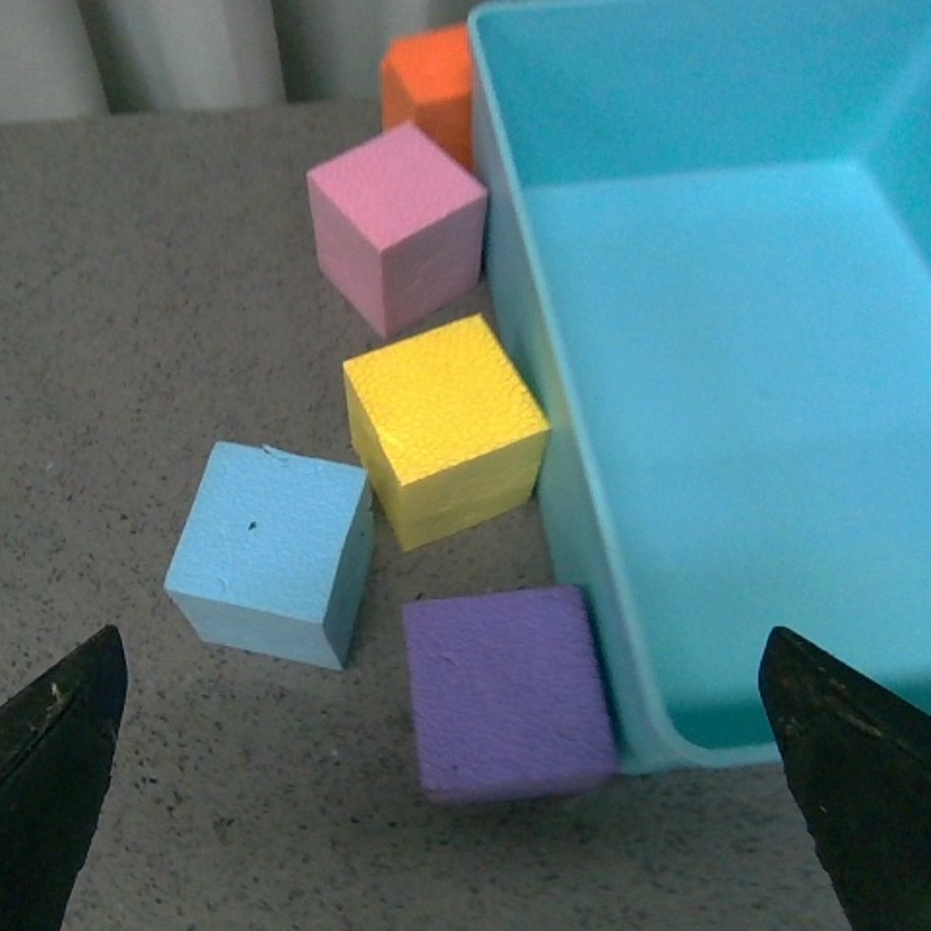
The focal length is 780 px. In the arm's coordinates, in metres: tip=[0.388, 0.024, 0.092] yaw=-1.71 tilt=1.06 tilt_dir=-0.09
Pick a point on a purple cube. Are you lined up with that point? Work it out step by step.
Purple cube: at (509, 703)
Where the gripper would land, going straight down: (433, 809)
Error right in the image ~ 0.023 m
Error up in the image ~ 0.028 m
Image right, in the arm's axes = (cos(yaw), sin(yaw)) = (cos(-1.71), sin(-1.71)) = (-0.139, -0.990)
Image up, in the arm's axes = (-sin(yaw), cos(yaw)) = (0.990, -0.139)
Move = error right * image right + error up * image up = 0.023 * (-0.139, -0.990) + 0.028 * (0.990, -0.139) = (0.025, -0.027) m
Target = tip + move = (0.388, 0.024) + (0.025, -0.027) = (0.413, -0.003) m
Distance to move = sqrt(0.025**2 + (-0.027)**2) = 0.037 m
Lined up (within 0.02 m)? 0.037 >= 0.02, so no
